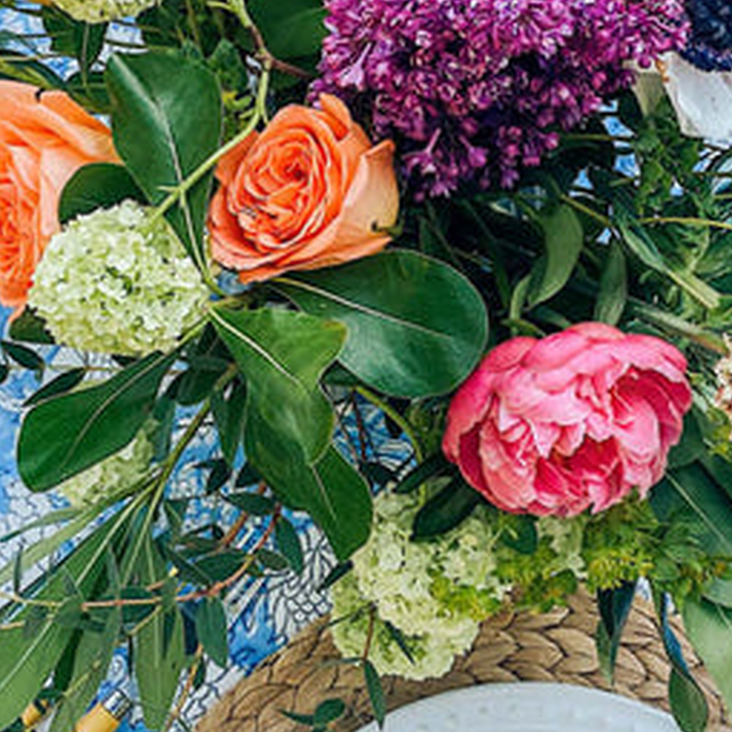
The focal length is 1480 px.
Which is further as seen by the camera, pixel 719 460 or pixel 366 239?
pixel 719 460

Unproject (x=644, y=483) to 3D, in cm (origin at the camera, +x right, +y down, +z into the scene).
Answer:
(9, 4, 48)

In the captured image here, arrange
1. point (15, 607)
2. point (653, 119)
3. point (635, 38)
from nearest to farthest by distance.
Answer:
point (635, 38)
point (653, 119)
point (15, 607)

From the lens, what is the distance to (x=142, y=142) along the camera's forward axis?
18.1 inches

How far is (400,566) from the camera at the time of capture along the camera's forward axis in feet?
1.87

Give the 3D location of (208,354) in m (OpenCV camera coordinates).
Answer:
(-0.06, 0.00, 0.53)

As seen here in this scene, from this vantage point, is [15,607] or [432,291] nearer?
[432,291]

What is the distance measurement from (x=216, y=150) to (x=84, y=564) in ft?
0.67

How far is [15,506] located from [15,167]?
0.43 metres

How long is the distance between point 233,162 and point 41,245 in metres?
0.07

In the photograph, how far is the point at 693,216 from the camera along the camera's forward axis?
0.55 meters

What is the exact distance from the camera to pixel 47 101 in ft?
1.59

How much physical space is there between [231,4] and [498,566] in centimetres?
23

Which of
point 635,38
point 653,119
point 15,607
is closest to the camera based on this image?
point 635,38

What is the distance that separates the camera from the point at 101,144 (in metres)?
0.49

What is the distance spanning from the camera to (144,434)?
2.08ft

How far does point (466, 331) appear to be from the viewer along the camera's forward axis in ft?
1.57

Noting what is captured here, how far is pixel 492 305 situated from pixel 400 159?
100 millimetres

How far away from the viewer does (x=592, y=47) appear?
442 mm

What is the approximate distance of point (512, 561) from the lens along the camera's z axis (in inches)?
21.7

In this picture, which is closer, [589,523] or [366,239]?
[366,239]

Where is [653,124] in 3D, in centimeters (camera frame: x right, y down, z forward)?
(10, -9, 53)

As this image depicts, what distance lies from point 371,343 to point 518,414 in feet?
0.18
